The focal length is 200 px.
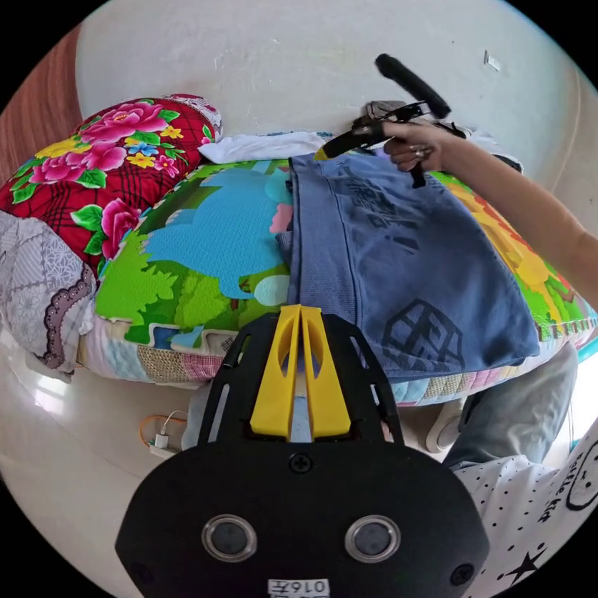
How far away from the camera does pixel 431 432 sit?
1.895 ft

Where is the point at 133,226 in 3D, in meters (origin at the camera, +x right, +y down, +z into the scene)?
(-0.327, -0.144, 0.305)

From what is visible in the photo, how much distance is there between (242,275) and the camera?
0.252 meters

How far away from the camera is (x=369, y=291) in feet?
0.718

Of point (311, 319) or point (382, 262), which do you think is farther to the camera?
point (382, 262)

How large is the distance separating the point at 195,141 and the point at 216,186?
0.265m

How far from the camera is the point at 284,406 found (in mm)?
66

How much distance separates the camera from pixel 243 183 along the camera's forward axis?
413 mm

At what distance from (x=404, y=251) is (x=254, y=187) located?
33.8 centimetres

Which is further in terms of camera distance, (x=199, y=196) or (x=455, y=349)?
(x=199, y=196)

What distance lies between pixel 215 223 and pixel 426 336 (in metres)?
0.351

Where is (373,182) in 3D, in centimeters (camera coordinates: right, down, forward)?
(15.5, -24.7, 36.7)

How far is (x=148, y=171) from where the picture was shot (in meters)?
0.318

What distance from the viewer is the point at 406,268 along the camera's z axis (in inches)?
9.33

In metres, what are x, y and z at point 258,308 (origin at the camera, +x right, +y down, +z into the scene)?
(-0.047, 0.010, 0.227)

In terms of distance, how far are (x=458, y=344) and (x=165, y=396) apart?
96.7 cm

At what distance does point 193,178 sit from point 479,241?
65.9 centimetres

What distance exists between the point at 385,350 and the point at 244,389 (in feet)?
0.478

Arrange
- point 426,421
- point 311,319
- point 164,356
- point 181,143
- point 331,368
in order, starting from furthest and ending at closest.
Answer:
point 426,421 → point 181,143 → point 164,356 → point 311,319 → point 331,368

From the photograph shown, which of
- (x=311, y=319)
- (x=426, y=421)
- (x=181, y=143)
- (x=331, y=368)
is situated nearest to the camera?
(x=331, y=368)

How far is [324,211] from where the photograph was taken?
300 mm

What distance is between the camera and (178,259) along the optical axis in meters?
0.266

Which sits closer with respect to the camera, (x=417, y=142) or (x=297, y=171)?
(x=417, y=142)
